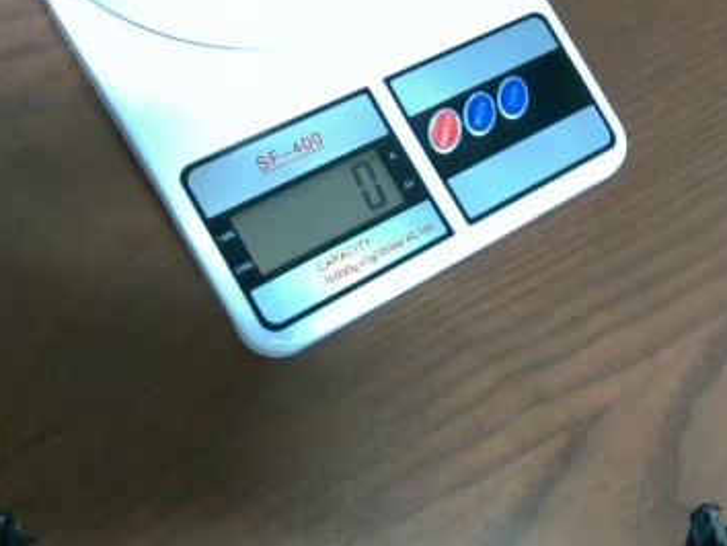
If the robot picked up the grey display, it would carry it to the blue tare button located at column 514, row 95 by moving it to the right in the frame.
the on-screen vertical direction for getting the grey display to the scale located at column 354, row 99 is up
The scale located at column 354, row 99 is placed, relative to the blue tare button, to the left in this shot.
